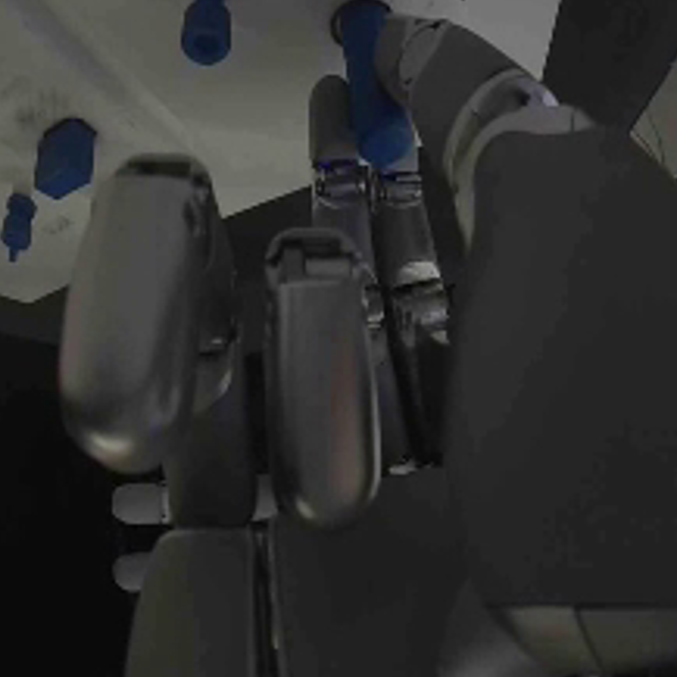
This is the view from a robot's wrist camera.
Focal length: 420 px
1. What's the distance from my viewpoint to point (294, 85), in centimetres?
Looks like 15.5 centimetres.
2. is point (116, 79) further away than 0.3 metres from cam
No
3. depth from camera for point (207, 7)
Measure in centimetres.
9.7 centimetres, roughly.
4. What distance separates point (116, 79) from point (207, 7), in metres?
Around 0.056 metres.
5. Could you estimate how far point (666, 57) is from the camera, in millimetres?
I'd say 175 millimetres.
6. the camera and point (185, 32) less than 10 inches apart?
Yes
